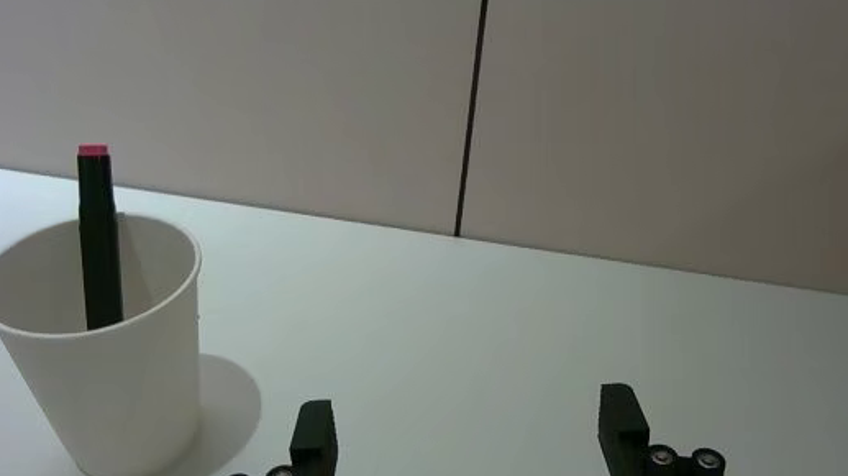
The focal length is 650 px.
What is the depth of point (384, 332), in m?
0.43
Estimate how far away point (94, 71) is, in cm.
48.8
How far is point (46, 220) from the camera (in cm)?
49.4
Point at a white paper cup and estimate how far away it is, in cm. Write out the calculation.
Position in the image: (115, 386)
Opposite edges: (33, 392), (196, 285)
Size in pixels = sqrt((196 - 33)**2 + (392 - 285)**2) = 195 px
Actual size ~ 8.1 cm
Depth = focal length * actual size / size in pixels = 650 * 8.1 / 195 = 27.0 cm
